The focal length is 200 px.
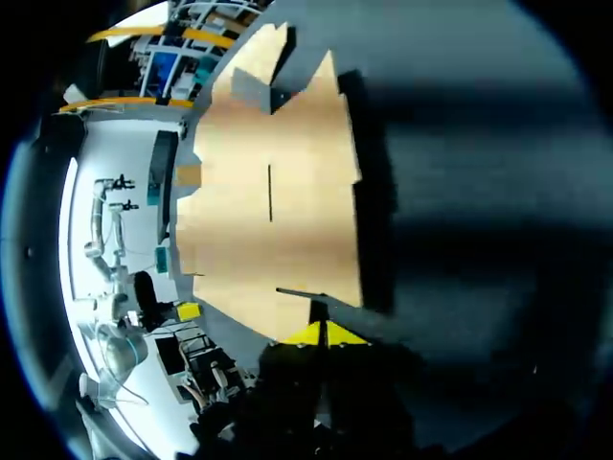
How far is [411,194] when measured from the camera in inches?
3.01

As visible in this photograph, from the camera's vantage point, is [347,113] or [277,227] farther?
[277,227]

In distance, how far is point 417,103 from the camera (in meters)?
0.067

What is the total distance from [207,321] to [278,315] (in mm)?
249

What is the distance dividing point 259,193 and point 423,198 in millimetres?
119

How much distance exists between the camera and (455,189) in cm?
6.4

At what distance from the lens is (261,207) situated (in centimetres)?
14.7

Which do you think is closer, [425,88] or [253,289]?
[425,88]

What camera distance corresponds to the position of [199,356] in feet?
6.071

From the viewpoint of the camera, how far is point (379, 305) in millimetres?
89

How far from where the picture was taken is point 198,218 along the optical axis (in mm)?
269

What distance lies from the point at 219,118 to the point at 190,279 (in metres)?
0.322

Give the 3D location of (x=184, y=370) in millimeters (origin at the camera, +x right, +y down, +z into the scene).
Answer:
(-1254, 1144, 1266)

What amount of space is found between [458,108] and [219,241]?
0.238 metres

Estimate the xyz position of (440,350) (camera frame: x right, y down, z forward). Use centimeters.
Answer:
(5.3, 4.6, 6.9)

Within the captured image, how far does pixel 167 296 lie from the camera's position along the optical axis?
222.0cm

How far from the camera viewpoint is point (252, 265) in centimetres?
16.0

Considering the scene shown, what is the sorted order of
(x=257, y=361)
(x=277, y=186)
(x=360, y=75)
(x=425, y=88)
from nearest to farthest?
(x=425, y=88)
(x=360, y=75)
(x=277, y=186)
(x=257, y=361)

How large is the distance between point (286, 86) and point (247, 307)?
0.198 metres

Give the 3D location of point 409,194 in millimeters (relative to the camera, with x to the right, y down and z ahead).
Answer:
(38, -22, 77)

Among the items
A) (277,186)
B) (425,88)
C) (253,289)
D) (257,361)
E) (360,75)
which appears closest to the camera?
(425,88)

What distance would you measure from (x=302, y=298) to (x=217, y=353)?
2644 millimetres

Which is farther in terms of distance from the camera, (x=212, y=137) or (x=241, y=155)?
(x=212, y=137)
